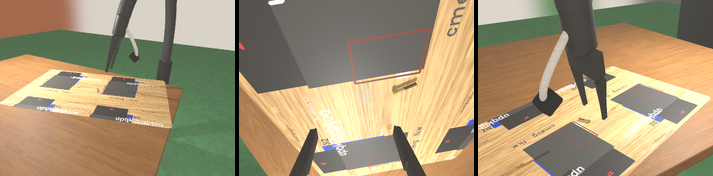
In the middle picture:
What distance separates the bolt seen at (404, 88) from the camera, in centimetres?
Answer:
approximately 18.4 cm
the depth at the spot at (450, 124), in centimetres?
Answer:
approximately 27.3 cm
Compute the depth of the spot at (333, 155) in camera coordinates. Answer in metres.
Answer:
approximately 0.298 m
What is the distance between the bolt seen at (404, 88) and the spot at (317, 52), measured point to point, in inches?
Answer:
approximately 4.5 in
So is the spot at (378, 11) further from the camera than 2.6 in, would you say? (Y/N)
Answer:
Y
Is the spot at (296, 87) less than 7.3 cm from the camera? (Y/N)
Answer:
N
